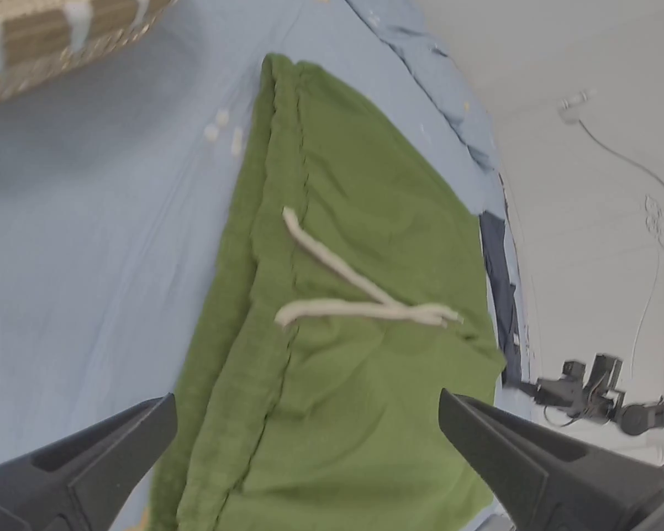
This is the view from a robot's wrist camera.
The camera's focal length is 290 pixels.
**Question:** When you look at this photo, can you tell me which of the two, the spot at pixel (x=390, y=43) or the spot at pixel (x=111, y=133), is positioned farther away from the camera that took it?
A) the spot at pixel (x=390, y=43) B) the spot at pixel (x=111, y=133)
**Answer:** A)

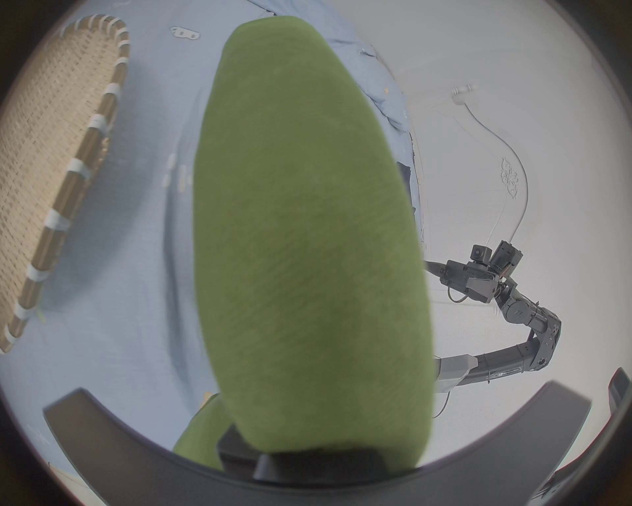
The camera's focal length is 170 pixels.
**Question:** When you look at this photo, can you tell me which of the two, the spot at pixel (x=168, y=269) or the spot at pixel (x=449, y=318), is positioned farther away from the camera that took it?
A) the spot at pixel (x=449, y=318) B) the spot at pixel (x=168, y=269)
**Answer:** A)

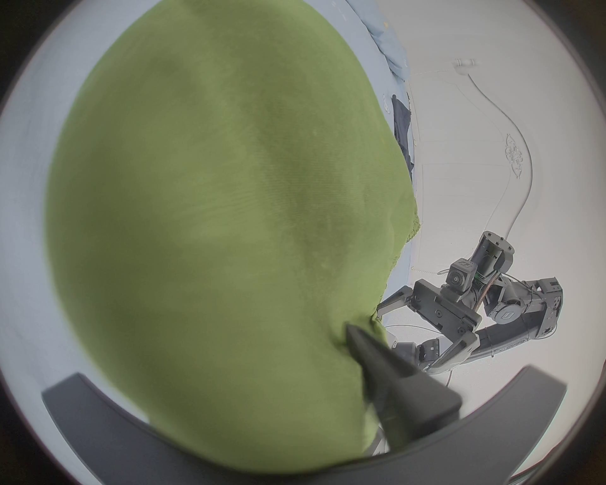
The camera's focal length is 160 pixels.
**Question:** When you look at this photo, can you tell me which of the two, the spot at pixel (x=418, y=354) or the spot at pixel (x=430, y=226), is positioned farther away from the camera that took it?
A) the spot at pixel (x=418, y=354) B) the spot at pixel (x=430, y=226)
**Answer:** B)

